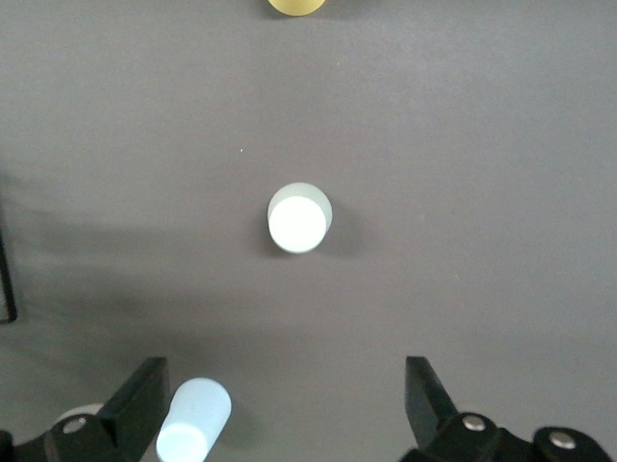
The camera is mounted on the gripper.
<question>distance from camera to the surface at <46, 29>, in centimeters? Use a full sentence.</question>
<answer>From the lens, the surface at <46, 29> is about 44.8 cm away.</answer>
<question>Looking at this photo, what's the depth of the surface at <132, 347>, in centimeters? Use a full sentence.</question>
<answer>The distance between the lens and the surface at <132, 347> is 51.0 cm.</answer>
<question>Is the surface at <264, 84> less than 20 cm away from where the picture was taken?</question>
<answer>no</answer>
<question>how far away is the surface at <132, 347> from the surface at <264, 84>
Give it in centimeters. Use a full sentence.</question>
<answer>The 3D distance between the surface at <264, 84> and the surface at <132, 347> comes to 36.4 cm.</answer>
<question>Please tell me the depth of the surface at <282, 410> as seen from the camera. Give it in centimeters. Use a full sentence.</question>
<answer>The surface at <282, 410> is at a depth of 52.5 cm.</answer>
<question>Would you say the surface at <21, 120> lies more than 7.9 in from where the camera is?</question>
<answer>yes</answer>
